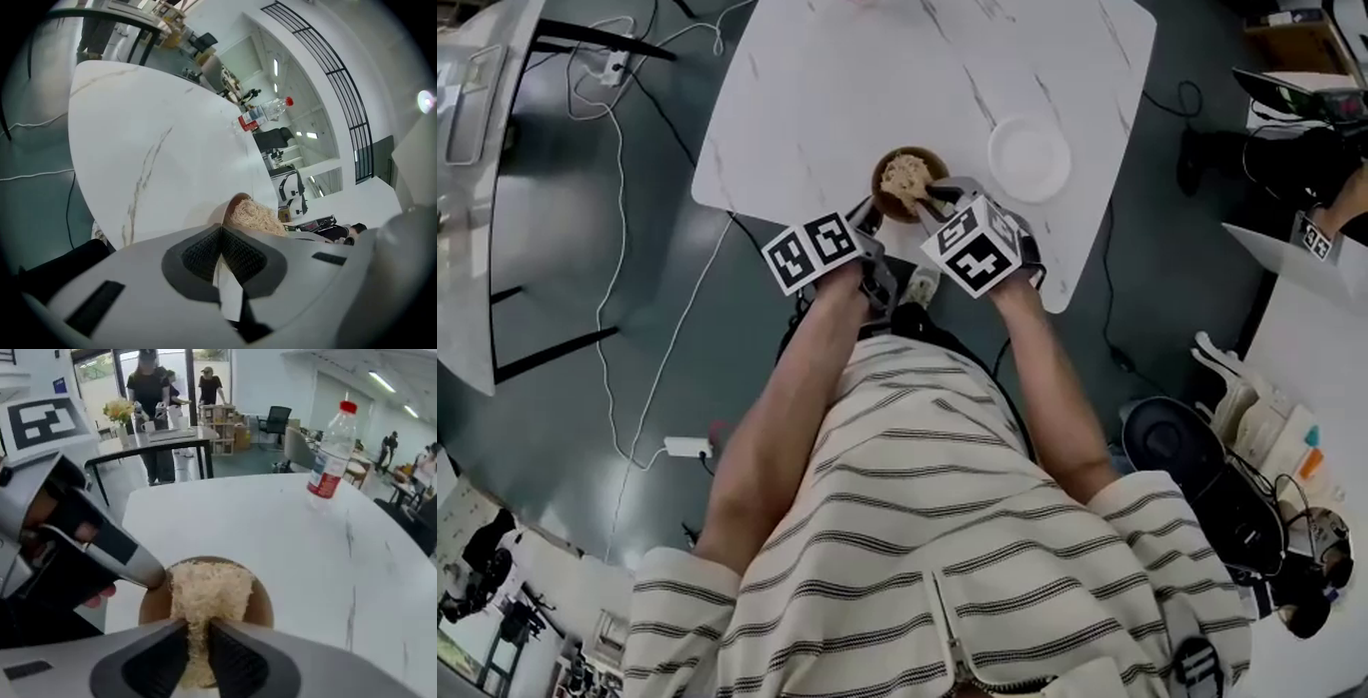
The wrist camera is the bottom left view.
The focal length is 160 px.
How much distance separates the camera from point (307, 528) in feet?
0.95

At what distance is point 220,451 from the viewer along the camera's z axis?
298.3 cm

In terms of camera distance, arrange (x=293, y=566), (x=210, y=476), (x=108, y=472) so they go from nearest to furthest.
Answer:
(x=293, y=566) → (x=210, y=476) → (x=108, y=472)

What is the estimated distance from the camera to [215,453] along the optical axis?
3.00 m

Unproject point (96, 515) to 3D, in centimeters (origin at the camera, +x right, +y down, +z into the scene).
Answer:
(-8.4, -0.7, 9.3)

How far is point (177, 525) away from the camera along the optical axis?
0.28m

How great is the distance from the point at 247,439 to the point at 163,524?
3446 millimetres

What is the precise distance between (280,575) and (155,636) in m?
0.19

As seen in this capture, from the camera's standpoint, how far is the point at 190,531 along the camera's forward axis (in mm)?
267

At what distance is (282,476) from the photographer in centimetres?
45.9

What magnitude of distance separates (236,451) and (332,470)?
10.727ft

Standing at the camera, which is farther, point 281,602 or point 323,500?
point 323,500

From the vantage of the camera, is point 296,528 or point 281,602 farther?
point 296,528

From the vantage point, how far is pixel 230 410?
2481mm

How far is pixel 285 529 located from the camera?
11.14 inches

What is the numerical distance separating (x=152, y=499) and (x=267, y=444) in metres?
4.14

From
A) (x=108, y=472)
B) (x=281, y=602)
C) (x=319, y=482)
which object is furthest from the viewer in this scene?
(x=108, y=472)

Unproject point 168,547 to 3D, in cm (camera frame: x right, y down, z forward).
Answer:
(-7.8, 3.8, 23.8)

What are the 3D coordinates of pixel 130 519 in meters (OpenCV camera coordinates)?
(-0.174, -0.011, 0.288)

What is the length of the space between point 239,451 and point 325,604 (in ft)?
11.51

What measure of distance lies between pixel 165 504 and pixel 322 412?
5.73m

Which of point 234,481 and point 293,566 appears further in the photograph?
point 234,481

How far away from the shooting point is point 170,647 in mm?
67
